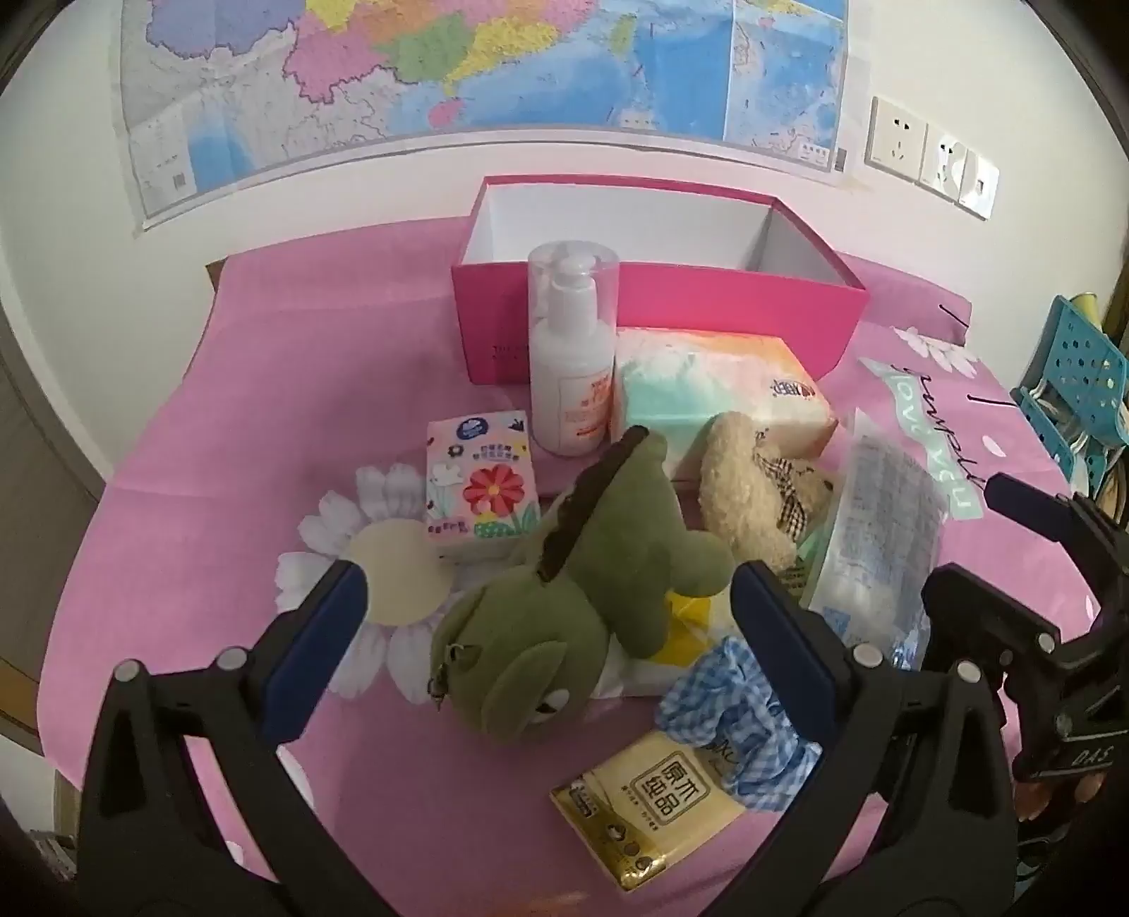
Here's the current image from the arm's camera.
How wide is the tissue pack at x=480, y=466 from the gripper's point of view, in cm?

Approximately 5.2 cm.

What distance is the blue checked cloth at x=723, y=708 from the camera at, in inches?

Roughly 4.6 in.

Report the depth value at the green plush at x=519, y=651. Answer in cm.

I'd estimate 12.0 cm.

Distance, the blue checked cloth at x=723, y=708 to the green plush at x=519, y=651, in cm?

7.3 cm

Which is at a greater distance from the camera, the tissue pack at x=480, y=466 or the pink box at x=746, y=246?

The pink box is the more distant one.

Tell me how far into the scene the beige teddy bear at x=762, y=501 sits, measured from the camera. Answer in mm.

I'd estimate 184 mm.

